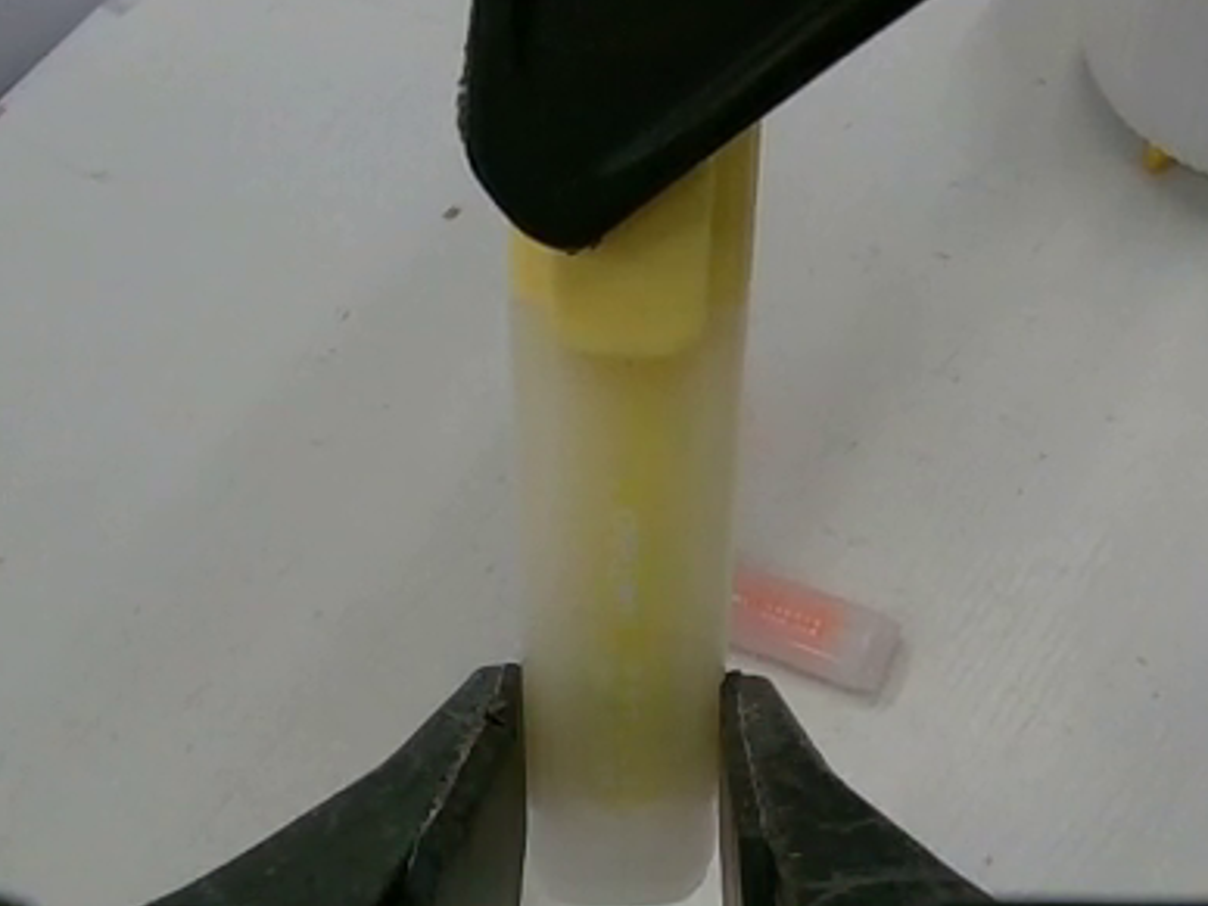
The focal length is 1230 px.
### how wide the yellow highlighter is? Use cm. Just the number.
2.1

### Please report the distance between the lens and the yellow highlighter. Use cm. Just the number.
10.8

